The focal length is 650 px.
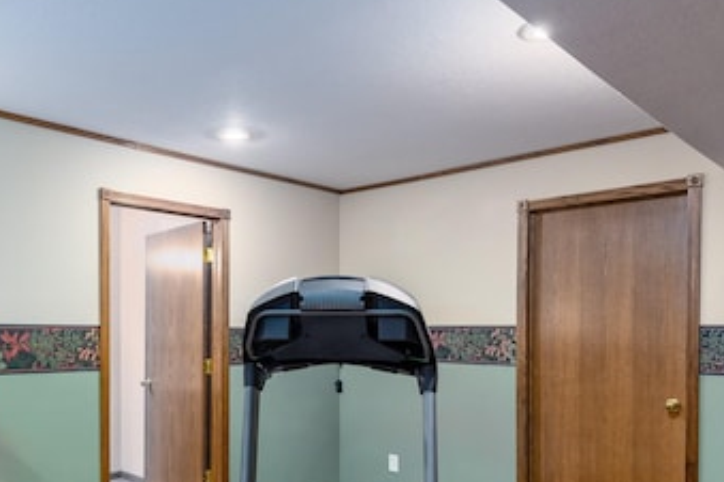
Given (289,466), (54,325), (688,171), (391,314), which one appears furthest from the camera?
(289,466)

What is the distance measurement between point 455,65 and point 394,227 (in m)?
2.07

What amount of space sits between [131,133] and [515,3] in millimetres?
2314

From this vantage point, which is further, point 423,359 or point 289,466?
point 289,466

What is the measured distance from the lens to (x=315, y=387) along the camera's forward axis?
4.60 m

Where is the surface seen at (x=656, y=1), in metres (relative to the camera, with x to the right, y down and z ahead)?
(0.68, -0.56, 1.77)

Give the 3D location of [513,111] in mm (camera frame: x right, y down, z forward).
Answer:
(691, -594, 3360)

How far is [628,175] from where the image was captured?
151 inches

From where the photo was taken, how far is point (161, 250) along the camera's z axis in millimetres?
4419

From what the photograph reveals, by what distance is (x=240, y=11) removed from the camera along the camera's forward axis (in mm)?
2204

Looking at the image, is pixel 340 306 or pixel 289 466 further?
pixel 289 466

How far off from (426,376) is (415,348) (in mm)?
123

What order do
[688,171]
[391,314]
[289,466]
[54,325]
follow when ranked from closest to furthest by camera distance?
[391,314], [54,325], [688,171], [289,466]

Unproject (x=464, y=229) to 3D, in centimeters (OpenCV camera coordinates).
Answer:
(63, -6, 440)

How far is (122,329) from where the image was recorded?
5.23 m

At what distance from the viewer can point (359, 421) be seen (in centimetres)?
468

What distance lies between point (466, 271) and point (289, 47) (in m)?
2.27

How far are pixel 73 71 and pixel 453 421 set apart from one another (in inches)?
120

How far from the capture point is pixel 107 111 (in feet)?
10.2

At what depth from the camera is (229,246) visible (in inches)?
162

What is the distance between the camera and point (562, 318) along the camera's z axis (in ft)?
13.1

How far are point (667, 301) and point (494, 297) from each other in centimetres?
93

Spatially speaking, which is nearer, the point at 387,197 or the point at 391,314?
the point at 391,314
